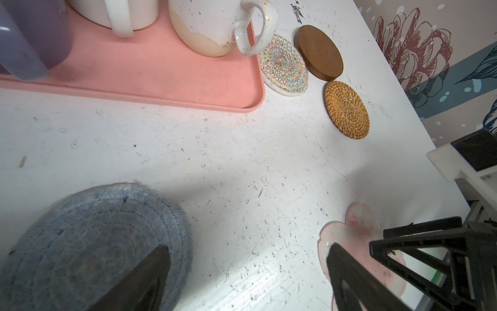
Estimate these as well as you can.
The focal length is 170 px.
Q1. At what distance from the camera does the grey-blue coaster @ (x=89, y=242) appear? No need to be exact. Reply in plain English.
A1. 119 mm.

Q2. Left/right offset of the grey-blue coaster @ (x=89, y=242) with respect to the end effector? No need to be exact. Reply in plain English.
A2. Close to 107 mm left.

